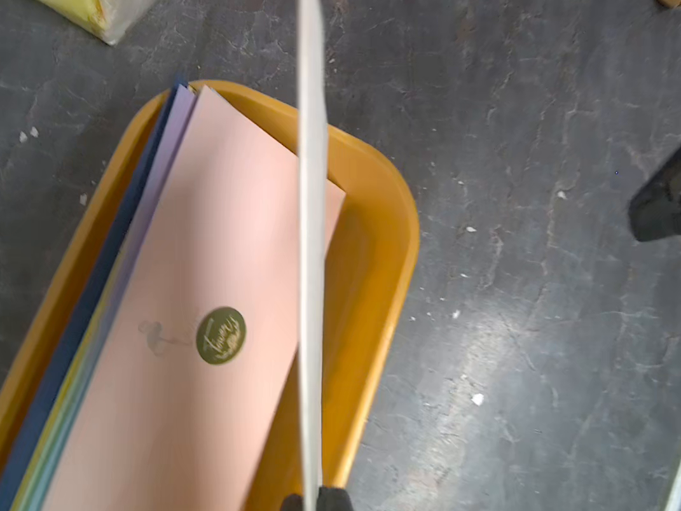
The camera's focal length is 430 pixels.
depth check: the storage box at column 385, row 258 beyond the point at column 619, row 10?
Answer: no
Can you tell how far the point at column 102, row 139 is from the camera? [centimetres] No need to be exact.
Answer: 28 centimetres
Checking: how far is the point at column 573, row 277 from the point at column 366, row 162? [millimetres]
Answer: 190 millimetres
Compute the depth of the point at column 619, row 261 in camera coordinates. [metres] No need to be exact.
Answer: 0.34 metres
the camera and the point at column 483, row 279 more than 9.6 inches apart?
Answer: yes
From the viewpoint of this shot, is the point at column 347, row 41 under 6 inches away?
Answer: no
